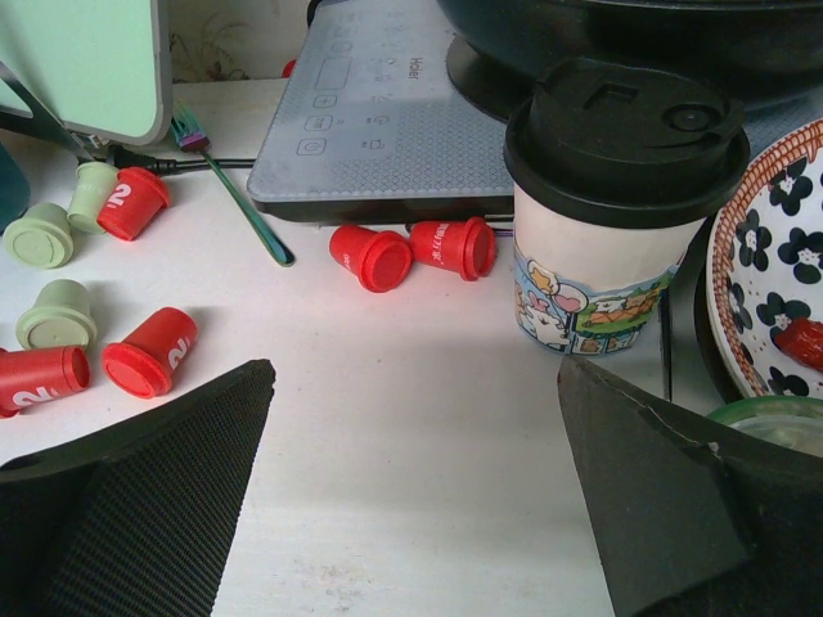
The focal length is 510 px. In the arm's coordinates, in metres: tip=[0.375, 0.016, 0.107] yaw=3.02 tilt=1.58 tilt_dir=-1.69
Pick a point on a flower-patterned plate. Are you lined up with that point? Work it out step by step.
Flower-patterned plate: pixel (764, 264)
Spot straight below the gripper: (423, 494)
Gap right in the picture ≈ 0.159 m
Gap up in the picture ≈ 0.081 m
Picture right, in the arm's axes = (cos(yaw), sin(yaw)) = (cos(3.02), sin(3.02)) = (-0.993, 0.121)
Picture up, in the arm's axes = (-sin(yaw), cos(yaw)) = (-0.121, -0.993)
Move = gap right * picture right + gap up * picture up = 0.159 * (-0.993, 0.121) + 0.081 * (-0.121, -0.993) = (-0.168, -0.061) m
New position = tip + move = (0.375, 0.016) + (-0.168, -0.061) = (0.207, -0.045) m
Length of the move = sqrt((-0.168)^2 + (-0.061)^2) = 0.179 m
Lined up (within 0.02 m)? 0.179 >= 0.02, so no
